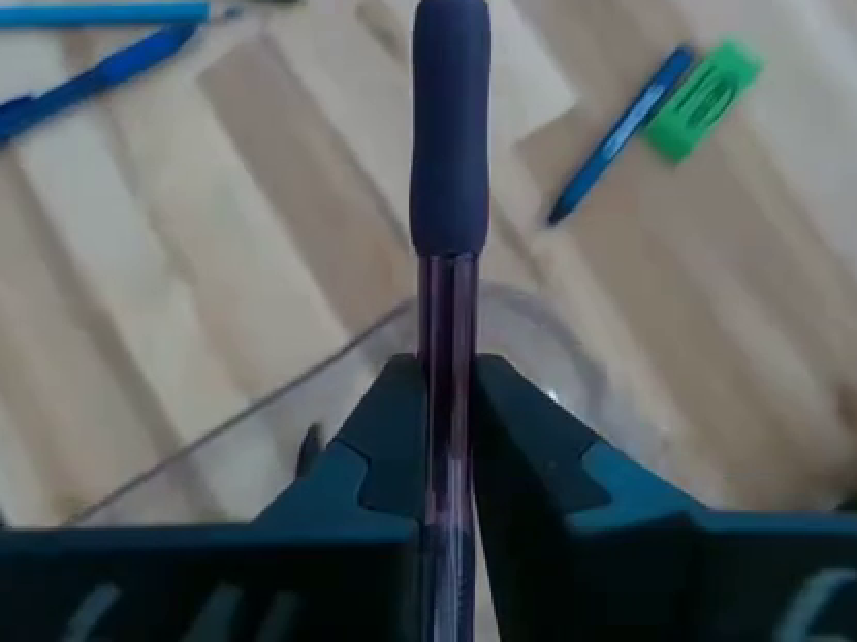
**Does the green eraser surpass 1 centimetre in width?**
Yep.

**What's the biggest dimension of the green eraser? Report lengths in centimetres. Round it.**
5 centimetres.

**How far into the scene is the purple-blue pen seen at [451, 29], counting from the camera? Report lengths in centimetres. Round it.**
9 centimetres.

